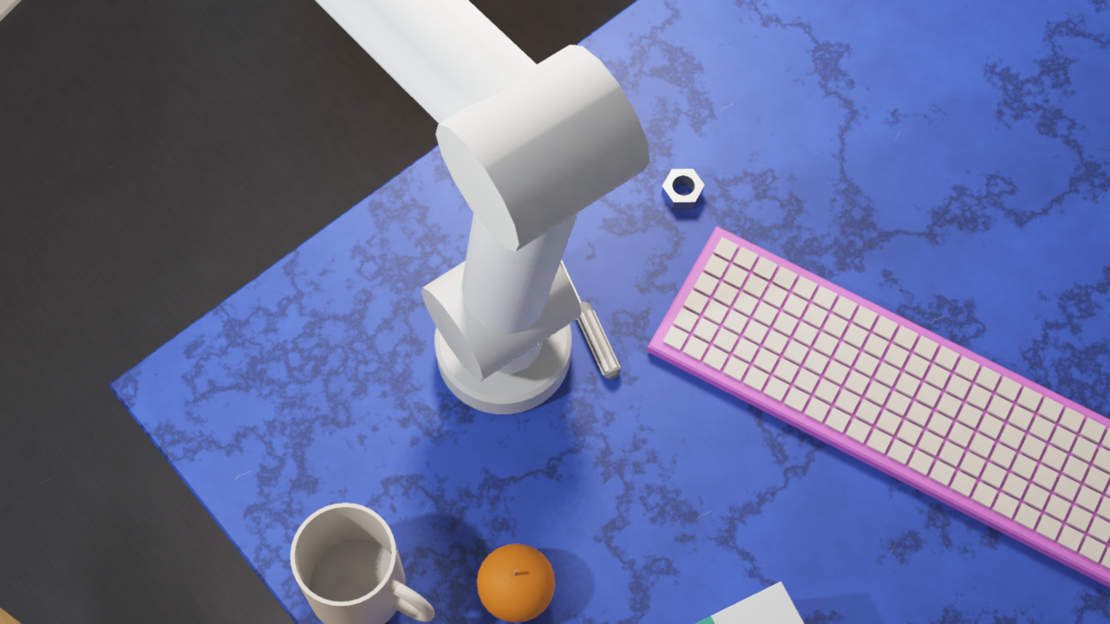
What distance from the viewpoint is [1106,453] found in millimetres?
1431

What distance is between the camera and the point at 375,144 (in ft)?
7.97

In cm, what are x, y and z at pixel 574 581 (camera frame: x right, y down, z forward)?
(1.6, 21.9, 140.4)

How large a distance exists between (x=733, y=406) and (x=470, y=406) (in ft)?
0.73

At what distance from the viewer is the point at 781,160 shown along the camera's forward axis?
1.55 metres

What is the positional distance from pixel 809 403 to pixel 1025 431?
0.592 feet

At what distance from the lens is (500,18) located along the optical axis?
2510 mm

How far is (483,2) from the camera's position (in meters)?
2.52

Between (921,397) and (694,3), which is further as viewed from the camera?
(694,3)

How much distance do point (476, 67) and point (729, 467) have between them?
53.5cm

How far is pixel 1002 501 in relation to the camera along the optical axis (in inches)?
55.70

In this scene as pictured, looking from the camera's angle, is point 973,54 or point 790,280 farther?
point 973,54

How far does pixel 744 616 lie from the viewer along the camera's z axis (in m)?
1.32

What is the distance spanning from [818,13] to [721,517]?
19.54 inches

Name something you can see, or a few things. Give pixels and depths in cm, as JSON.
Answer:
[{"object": "screwdriver", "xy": [597, 337], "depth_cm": 146.9}, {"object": "mug", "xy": [353, 568], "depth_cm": 140.3}]

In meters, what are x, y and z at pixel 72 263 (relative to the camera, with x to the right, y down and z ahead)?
(-0.658, -0.066, 2.357)

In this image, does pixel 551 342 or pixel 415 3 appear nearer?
pixel 415 3

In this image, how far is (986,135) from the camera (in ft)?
5.13
